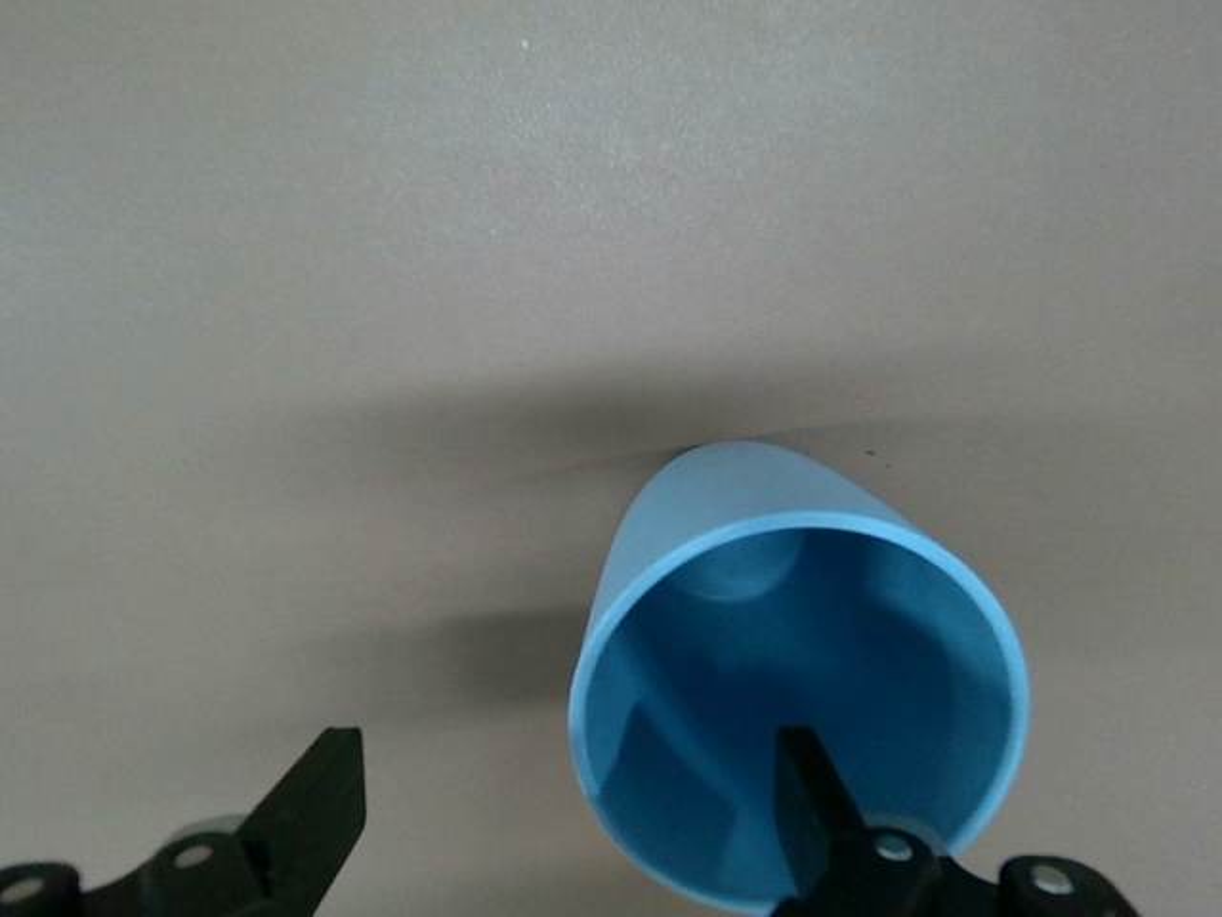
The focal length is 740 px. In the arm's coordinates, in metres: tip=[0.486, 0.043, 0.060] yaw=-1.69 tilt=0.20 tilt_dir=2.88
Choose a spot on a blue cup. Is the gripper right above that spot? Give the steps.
Blue cup: at (770, 600)
Where the gripper would land: (589, 608)
Offset right in the image ~ 0.055 m
Offset up in the image ~ 0.005 m
Image right, in the arm's axes = (cos(yaw), sin(yaw)) = (cos(-1.69), sin(-1.69)) = (-0.119, -0.993)
Image up, in the arm's axes = (-sin(yaw), cos(yaw)) = (0.993, -0.119)
Move = offset right * image right + offset up * image up = 0.055 * (-0.119, -0.993) + 0.005 * (0.993, -0.119) = (-0.002, -0.055) m
Goal = tip + move = (0.486, 0.043) + (-0.002, -0.055) = (0.484, -0.012) m
Length of the move = sqrt((-0.002)**2 + (-0.055)**2) = 0.055 m
Lined up (within 0.02 m)? 0.055 >= 0.02, so no
